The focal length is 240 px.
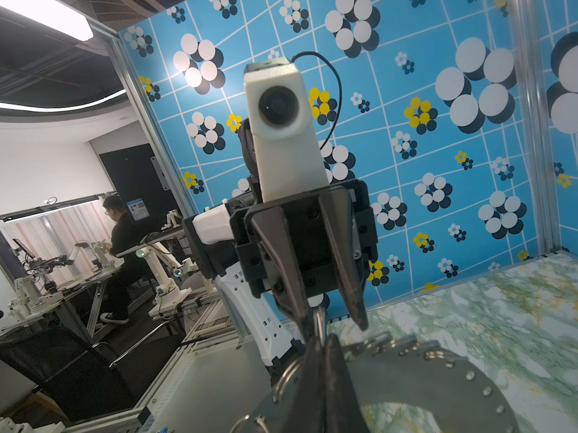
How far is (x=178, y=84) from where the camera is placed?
2.398ft

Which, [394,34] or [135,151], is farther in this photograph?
[135,151]

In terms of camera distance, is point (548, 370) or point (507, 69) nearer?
point (548, 370)

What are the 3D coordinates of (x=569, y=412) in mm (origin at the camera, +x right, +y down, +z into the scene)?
(433, 288, 327)

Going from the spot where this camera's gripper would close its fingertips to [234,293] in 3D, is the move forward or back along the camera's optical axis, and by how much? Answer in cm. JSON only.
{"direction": "forward", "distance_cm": 40.9}

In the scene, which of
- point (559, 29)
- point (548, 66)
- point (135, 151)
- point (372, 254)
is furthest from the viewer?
point (135, 151)

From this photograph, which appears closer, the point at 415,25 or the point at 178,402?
the point at 415,25

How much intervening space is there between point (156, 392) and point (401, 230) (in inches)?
34.94

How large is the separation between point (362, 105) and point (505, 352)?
63.7 centimetres

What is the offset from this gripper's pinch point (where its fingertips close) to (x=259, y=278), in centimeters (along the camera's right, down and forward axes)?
(-3.3, -0.3, 9.8)

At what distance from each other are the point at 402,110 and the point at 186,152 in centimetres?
64.7

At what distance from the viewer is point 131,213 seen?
897 millimetres

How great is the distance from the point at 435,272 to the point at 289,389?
0.833 m

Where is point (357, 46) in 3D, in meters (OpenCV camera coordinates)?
(0.186, -0.432, 0.624)

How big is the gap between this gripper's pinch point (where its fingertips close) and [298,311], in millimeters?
21

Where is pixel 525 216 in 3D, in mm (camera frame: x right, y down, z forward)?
(724, 0, 654)

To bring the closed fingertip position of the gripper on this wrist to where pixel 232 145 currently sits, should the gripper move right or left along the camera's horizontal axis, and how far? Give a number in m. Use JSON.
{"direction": "left", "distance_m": 0.173}

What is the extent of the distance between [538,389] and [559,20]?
29.00 inches

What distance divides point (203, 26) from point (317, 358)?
835 mm

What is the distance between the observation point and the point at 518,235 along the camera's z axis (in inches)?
26.41

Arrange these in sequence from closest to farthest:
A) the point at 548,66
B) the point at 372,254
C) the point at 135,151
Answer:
the point at 372,254
the point at 548,66
the point at 135,151

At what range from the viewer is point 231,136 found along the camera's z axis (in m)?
0.745

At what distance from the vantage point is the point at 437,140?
2.124ft

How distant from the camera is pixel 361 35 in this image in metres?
0.616

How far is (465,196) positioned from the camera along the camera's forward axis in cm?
67.2

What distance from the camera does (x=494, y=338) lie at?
47.9 cm

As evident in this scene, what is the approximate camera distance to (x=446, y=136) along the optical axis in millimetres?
641
